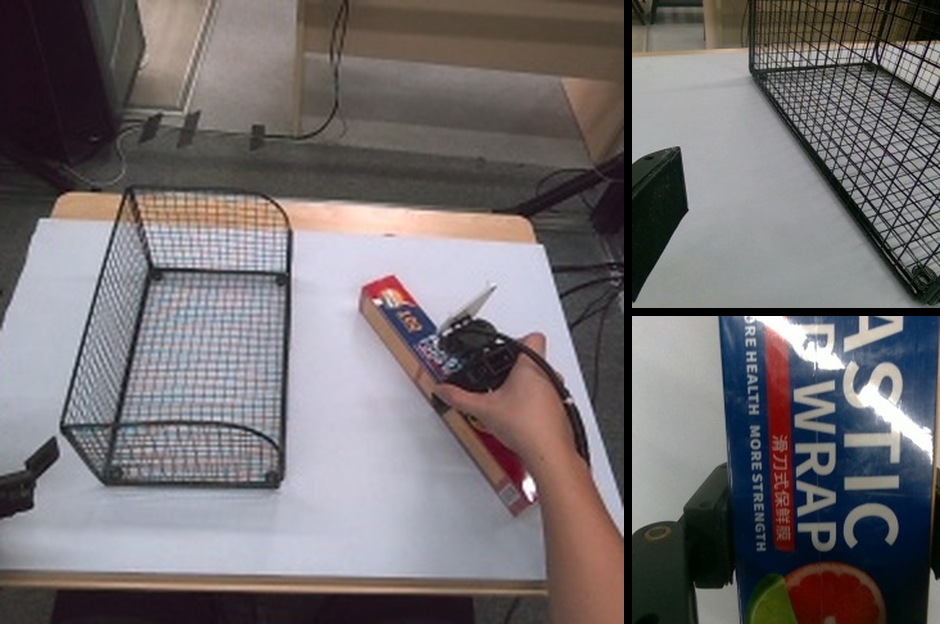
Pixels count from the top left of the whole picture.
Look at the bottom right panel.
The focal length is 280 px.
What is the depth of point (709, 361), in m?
0.112
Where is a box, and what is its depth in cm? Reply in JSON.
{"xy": [832, 470], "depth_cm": 5.9}
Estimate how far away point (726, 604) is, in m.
0.129
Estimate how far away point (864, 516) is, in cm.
6.1
